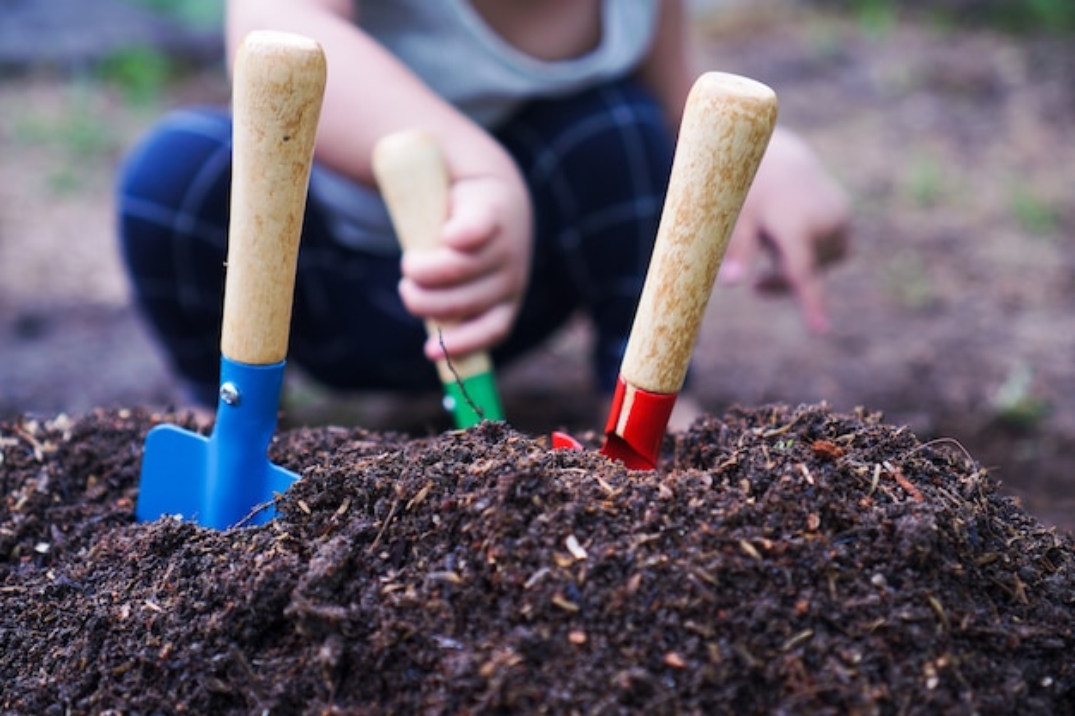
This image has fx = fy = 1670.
From where the camera stands, is the spot at pixel (397,155) or the blue garden trowel closer? The blue garden trowel.
Does the spot at pixel (387,510) appear closer to the camera than the small twig in soil at (457,376) in this picture? yes
Let me check the distance from the wooden handle at (268,189) to the small twig in soil at (457,376). I'd say 11.6 centimetres.
What depth would a depth sensor at the camera report for the wooden handle at (268,189)? About 53.8 centimetres from the camera.
Estimate the distance between the camera and the spot at pixel (421,512). The spot at pixel (421,512) sits about 52.1 centimetres away.
